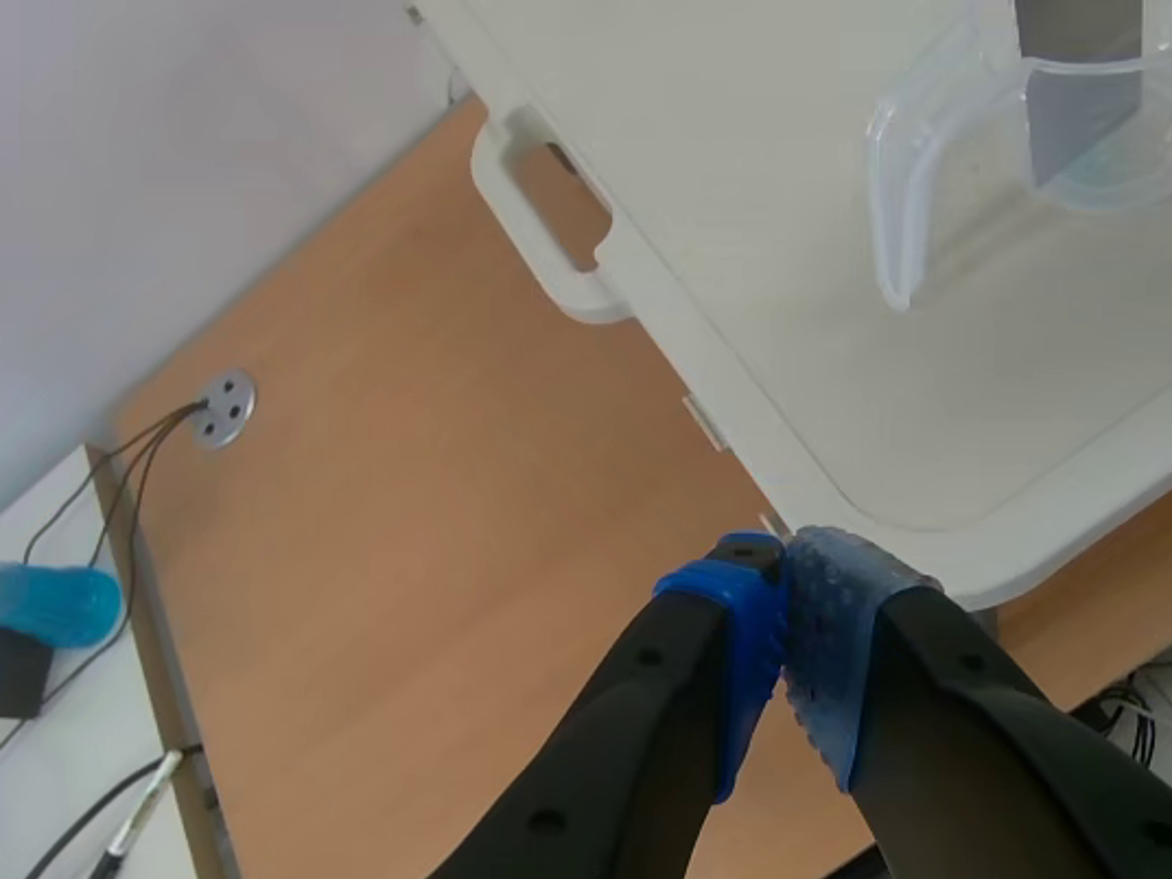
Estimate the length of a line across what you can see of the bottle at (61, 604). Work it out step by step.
Actual size ≈ 6.2 cm
Edge pixels: (61, 569), (61, 646)
Apparent size = 646 − 569 = 77 px
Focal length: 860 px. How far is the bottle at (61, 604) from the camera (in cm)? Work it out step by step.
Distance from the camera = focal length × actual size ÷ apparent size = 860 × 6.2 ÷ 77 = 69.2 cm
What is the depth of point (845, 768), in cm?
10.9
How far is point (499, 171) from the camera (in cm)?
41.5
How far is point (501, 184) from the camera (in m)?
0.41
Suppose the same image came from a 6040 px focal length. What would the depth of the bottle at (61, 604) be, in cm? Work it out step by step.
Distance from the camera = focal length × actual size ÷ apparent size = 6040 × 6.2 ÷ 77 = 486.3 cm
